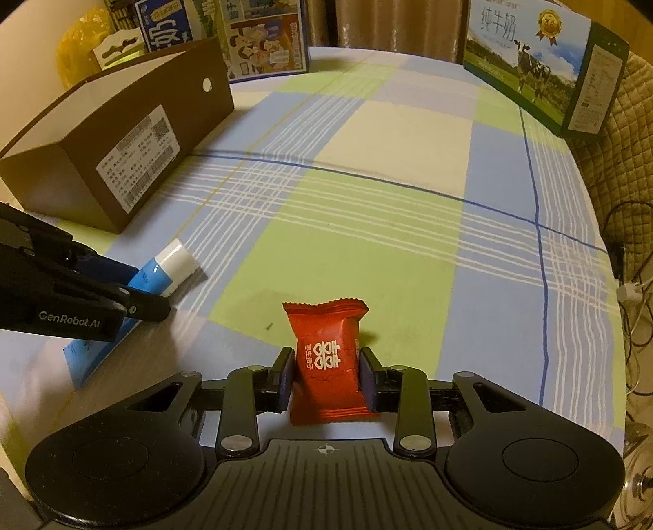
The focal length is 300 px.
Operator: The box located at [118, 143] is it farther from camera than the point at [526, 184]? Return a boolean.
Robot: False
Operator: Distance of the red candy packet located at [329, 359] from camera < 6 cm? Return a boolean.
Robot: False
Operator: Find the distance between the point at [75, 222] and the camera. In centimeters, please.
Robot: It's roughly 26.8 cm from the lens.
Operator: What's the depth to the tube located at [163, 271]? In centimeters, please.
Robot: That's 18.7 cm.
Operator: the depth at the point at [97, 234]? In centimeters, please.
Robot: About 25.2 cm from the camera.
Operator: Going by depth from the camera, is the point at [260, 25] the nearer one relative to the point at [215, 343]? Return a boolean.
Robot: False
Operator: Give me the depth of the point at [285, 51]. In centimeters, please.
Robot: Estimated at 39.7 cm.
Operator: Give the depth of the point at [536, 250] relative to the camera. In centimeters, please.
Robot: Its depth is about 21.1 cm.
